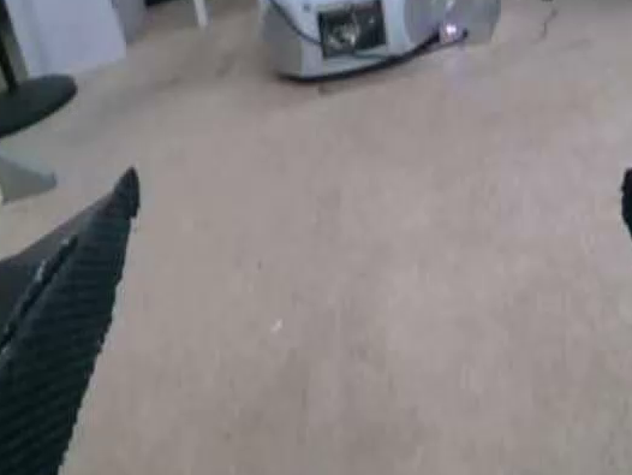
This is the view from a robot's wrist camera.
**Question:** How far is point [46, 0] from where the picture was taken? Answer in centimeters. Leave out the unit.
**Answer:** 213.2

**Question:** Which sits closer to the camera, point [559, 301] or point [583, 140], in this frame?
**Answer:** point [559, 301]

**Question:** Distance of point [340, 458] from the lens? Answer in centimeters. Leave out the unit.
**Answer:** 73.1

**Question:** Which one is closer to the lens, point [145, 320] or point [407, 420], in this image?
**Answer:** point [407, 420]

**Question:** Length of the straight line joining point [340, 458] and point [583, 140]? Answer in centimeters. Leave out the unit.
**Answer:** 70.0

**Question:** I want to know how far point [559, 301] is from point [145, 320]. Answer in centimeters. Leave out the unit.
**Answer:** 66.3

